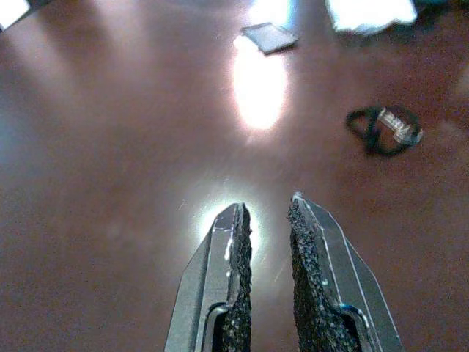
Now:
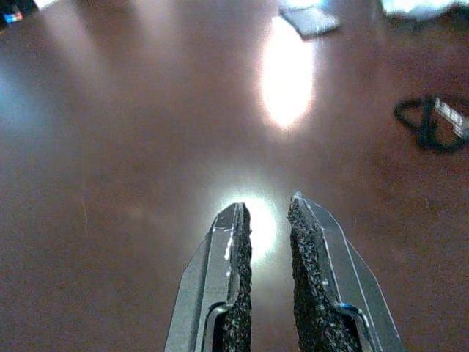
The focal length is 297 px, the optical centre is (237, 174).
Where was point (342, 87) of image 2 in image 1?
[301, 101]
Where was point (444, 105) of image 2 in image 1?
[389, 114]
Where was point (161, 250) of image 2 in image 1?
[139, 264]
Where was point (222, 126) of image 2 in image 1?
[192, 143]
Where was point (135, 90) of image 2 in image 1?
[107, 111]
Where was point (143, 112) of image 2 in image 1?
[116, 133]
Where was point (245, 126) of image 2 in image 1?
[213, 142]
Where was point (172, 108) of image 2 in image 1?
[144, 128]
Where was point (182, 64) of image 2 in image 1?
[151, 84]
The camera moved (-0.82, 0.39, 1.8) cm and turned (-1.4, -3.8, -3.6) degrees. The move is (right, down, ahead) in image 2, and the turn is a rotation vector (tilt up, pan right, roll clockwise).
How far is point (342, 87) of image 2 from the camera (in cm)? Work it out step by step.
Same point in image 1: (301, 101)
Lens distortion: small
Without the rotation = (301, 101) rotated by (1.4, 3.8, 3.6) degrees = (327, 97)
Shift in x = 327 - 342 = -15 px
Pixels from centre = 327 - 237 = 90 px
Depth = (focal length · move right - pixels from centre · move ahead) / shift = (297 · (-0.82) - 90 · 1.8) / (-15) = (-243.54 - 162) / (-15) = -405.54 / (-15) = 27.0 cm
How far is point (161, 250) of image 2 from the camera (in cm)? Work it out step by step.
Same point in image 1: (139, 264)
Lens distortion: small
Without the rotation = (139, 264) rotated by (1.4, 3.8, 3.6) degrees = (156, 249)
Shift in x = 156 - 161 = -5 px, too small to triangulate
Estimated depth ≈ 17.6 cm
